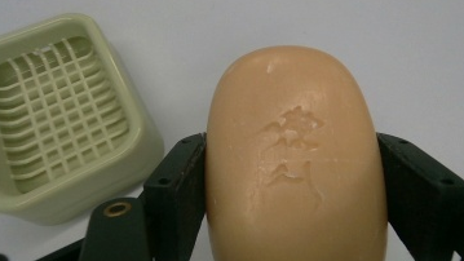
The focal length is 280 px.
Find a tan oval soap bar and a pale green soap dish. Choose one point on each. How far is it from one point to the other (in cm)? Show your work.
Tan oval soap bar: at (296, 204), depth ≈ 7.2 cm
Pale green soap dish: at (75, 146), depth ≈ 16.3 cm
Difference in the image plane ≈ 11.8 cm
Depth difference = 16.3 - 7.2 = 9.1 cm
Straight-line distance = √(difference in the image plane² + depth difference²) = √(11.8² + 9.1²) = 14.9 cm
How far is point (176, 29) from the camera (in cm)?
22.5
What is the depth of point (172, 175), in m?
0.07
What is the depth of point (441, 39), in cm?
22.4
